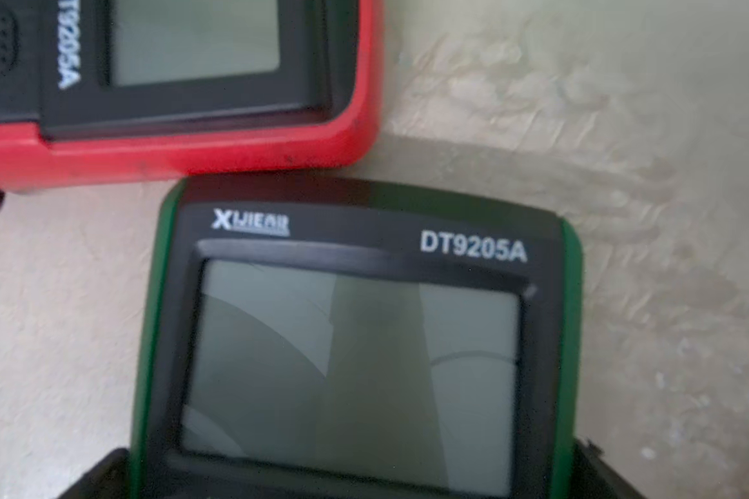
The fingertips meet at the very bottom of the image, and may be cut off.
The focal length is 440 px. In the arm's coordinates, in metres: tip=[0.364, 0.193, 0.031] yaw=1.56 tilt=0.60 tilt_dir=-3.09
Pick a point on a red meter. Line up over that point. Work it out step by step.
Red meter: at (140, 13)
Where the gripper would land: (352, 477)
Error right in the picture: about -0.041 m
Error up in the picture: about 0.088 m
Picture right, in the arm's axes = (cos(yaw), sin(yaw)) = (cos(1.56), sin(1.56)) = (0.011, 1.000)
Picture up, in the arm's axes = (-sin(yaw), cos(yaw)) = (-1.000, 0.011)
Move = error right * picture right + error up * picture up = -0.041 * (0.011, 1.000) + 0.088 * (-1.000, 0.011) = (-0.088, -0.040) m
New position = tip + move = (0.364, 0.193) + (-0.088, -0.040) = (0.276, 0.153) m
Distance to move = sqrt((-0.088)^2 + (-0.040)^2) = 0.097 m
Already lined up (within 0.02 m)? 0.097 >= 0.02, so no
